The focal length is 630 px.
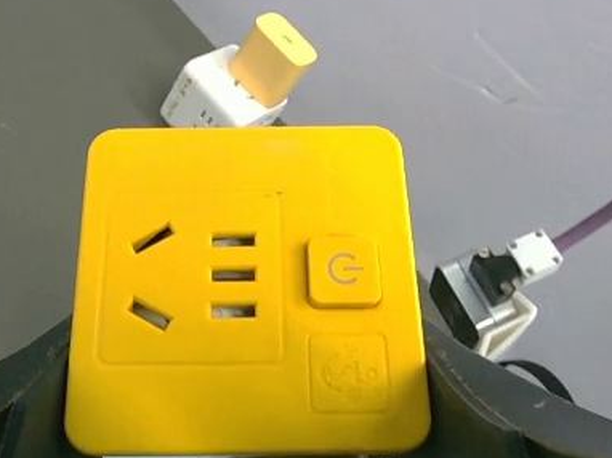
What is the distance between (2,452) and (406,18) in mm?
446

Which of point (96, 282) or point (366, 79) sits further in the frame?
point (366, 79)

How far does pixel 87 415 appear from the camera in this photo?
9.6 centimetres

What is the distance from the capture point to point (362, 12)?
1.586ft

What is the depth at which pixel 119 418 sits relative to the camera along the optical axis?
9.6cm

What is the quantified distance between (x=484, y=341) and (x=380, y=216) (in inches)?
8.04

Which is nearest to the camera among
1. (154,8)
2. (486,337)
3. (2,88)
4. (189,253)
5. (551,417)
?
(551,417)

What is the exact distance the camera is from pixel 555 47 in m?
0.422

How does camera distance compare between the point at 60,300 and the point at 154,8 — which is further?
the point at 154,8

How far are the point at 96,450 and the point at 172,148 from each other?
0.172ft

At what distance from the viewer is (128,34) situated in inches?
18.26

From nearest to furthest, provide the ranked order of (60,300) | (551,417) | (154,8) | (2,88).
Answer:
(551,417) < (60,300) < (2,88) < (154,8)

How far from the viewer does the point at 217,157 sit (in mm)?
111

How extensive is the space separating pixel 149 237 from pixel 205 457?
3.7 cm

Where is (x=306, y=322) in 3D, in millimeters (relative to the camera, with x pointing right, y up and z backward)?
(0, -15, -102)

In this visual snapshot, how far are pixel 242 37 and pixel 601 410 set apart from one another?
1.397 feet

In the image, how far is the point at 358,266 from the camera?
0.104 metres

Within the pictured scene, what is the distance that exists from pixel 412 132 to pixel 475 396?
16.86 inches

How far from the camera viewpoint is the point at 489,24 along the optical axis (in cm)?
43.8

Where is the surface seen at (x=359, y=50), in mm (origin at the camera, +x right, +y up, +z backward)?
(41, 140, -498)

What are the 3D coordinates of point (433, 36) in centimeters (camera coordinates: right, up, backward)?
(9.1, 13.9, -46.2)

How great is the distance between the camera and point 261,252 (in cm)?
10.5

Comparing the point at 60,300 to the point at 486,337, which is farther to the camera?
the point at 60,300
